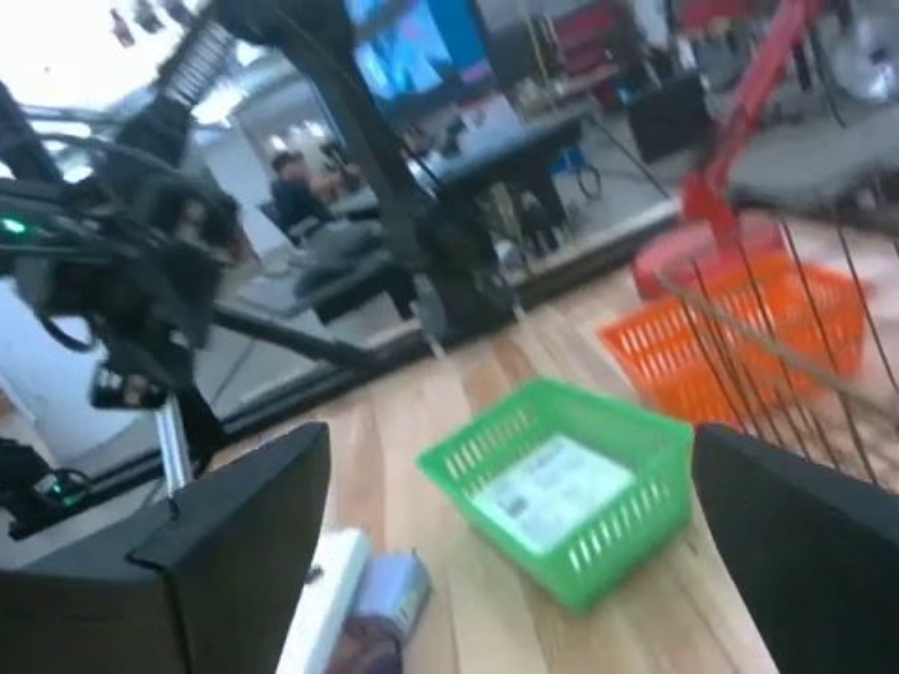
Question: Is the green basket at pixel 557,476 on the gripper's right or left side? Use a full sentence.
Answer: Aligning the TCP with the green basket at pixel 557,476 requires a shift to the right.

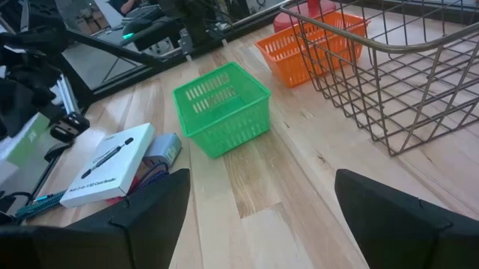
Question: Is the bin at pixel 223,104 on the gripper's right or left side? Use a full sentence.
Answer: Aligning the TCP with the bin at pixel 223,104 requires a shift to the left.

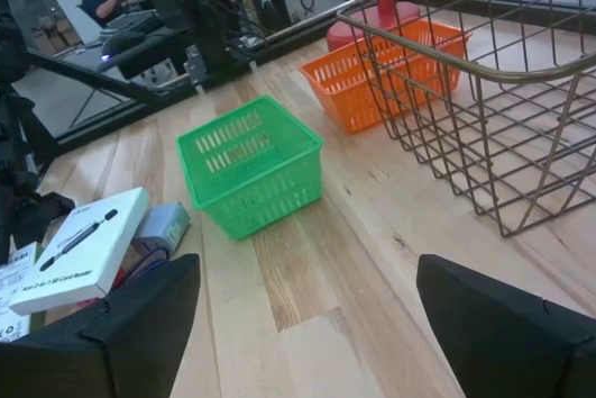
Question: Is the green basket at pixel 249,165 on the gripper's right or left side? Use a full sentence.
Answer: Aligning the TCP with the green basket at pixel 249,165 requires a shift to the left.

